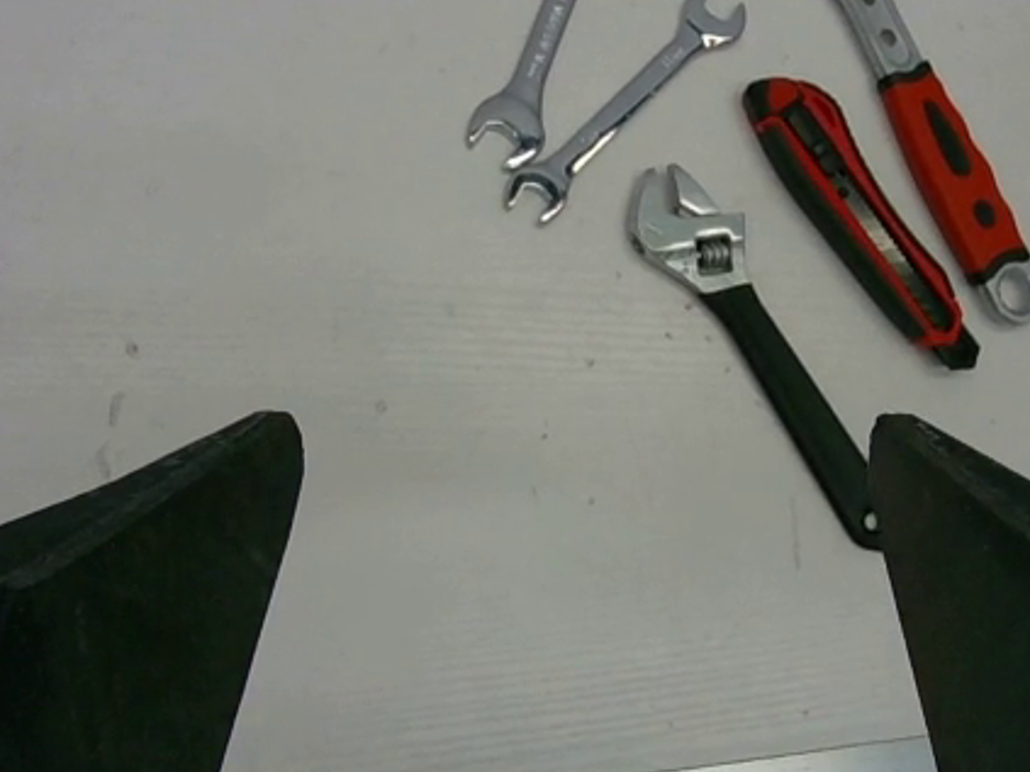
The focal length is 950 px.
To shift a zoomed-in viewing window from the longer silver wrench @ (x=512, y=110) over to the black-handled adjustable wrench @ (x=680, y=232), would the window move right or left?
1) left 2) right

2

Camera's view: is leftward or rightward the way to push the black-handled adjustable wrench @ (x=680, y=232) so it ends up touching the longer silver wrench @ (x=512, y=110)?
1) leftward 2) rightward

1

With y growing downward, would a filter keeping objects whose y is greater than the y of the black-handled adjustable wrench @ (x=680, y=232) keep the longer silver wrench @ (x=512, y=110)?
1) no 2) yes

1

